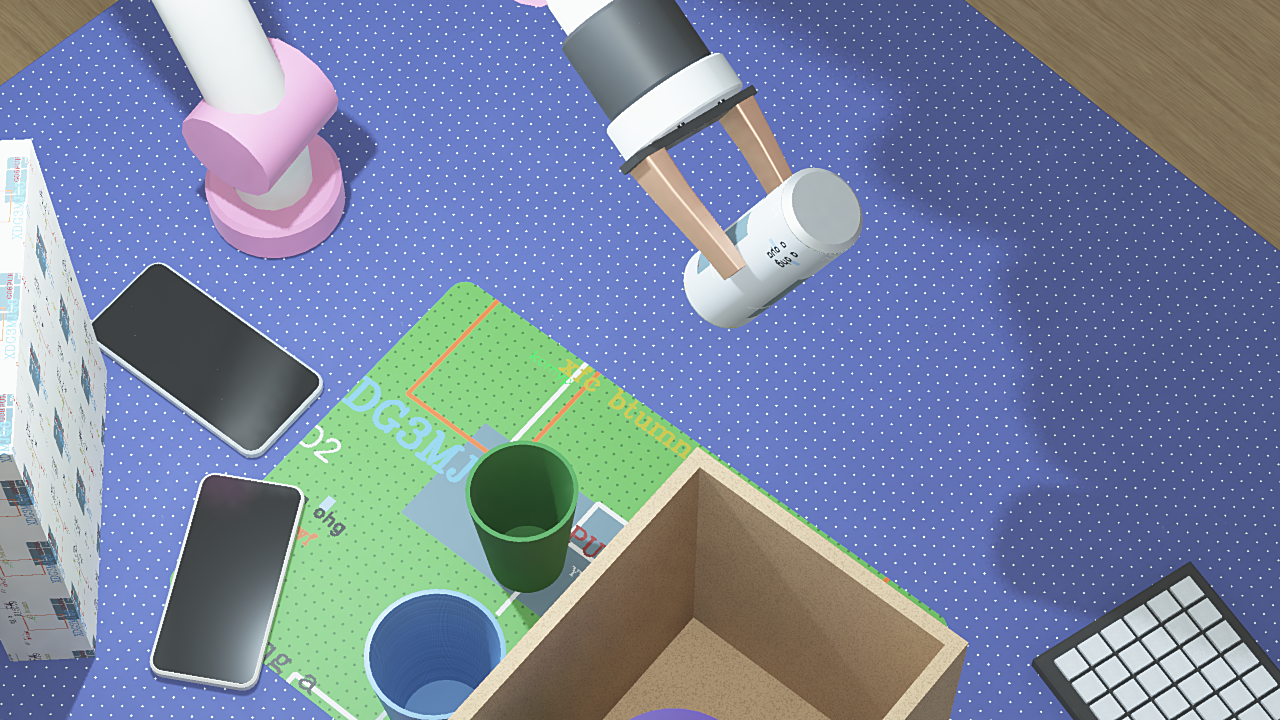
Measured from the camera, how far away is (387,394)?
6.530ft

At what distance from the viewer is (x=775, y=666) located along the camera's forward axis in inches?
73.56

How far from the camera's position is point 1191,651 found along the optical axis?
1.88m

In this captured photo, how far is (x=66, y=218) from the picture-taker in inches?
81.13

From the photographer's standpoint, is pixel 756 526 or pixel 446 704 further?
pixel 446 704

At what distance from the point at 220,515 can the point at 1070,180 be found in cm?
65.0

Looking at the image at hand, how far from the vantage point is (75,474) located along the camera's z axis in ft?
6.07

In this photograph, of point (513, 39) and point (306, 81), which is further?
point (513, 39)

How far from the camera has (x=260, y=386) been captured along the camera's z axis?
198.5cm

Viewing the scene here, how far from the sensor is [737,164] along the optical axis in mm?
2084

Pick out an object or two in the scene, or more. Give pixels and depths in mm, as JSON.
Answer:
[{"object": "box", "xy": [46, 428], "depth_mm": 1754}, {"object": "cup", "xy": [431, 653], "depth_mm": 1853}]

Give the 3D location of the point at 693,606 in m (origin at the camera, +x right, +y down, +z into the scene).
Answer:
(0.035, 0.161, 1.889)

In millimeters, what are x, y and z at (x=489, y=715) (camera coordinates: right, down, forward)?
(-87, 205, 1663)

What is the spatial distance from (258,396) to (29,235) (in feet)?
0.95

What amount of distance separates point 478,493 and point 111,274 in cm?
35.1

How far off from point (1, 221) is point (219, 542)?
12.14 inches

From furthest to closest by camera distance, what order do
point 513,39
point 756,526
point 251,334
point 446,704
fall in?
1. point 513,39
2. point 251,334
3. point 446,704
4. point 756,526

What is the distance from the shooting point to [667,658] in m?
1.89
